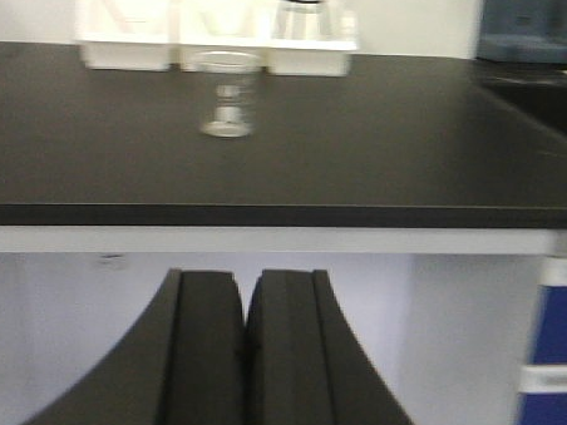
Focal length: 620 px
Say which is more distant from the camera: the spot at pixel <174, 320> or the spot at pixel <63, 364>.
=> the spot at pixel <63, 364>
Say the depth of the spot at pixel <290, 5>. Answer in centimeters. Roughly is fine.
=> around 110 centimeters
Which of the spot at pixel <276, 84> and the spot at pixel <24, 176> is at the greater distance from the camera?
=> the spot at pixel <276, 84>
